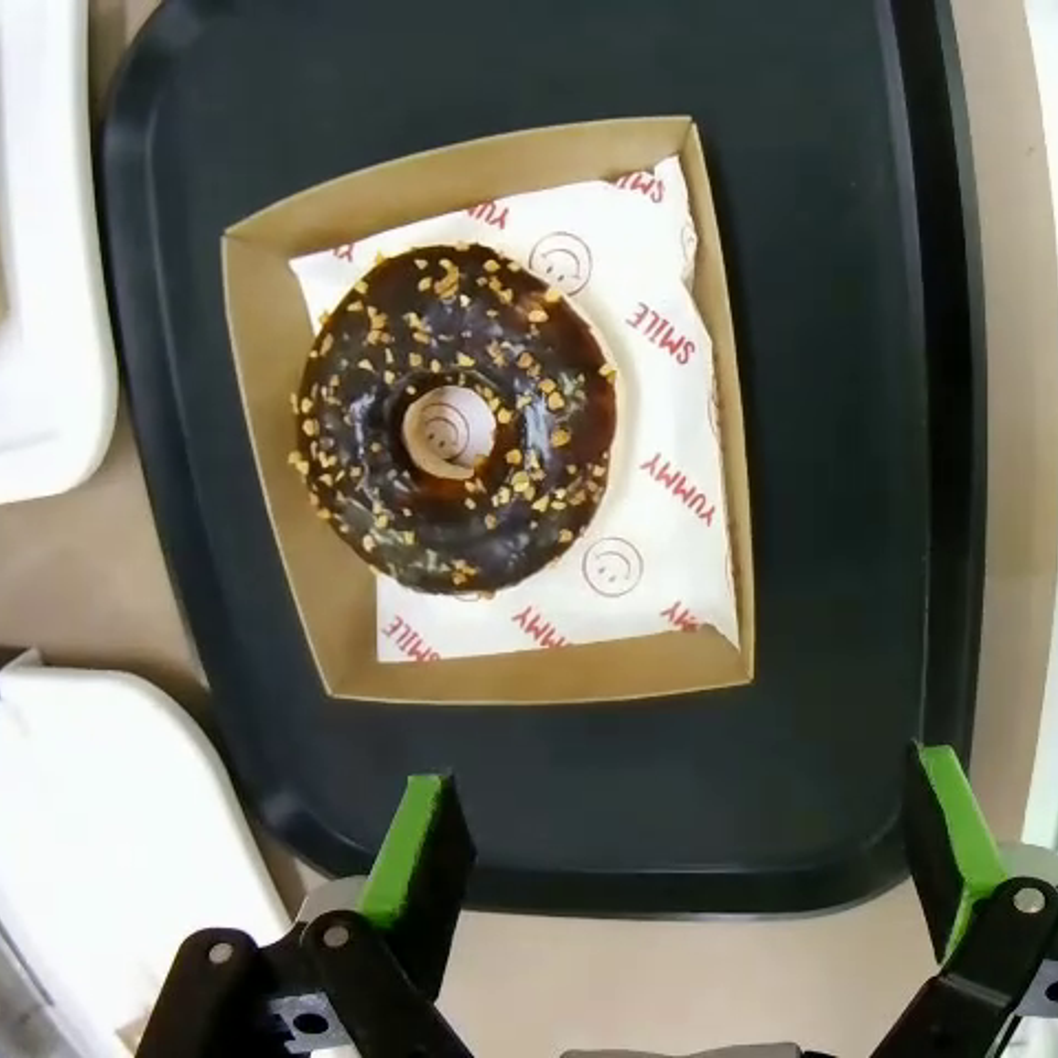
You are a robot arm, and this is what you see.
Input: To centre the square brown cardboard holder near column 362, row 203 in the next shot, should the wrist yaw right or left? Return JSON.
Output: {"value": "left"}
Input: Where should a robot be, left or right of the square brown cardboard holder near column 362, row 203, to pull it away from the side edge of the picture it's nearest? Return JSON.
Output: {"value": "right"}
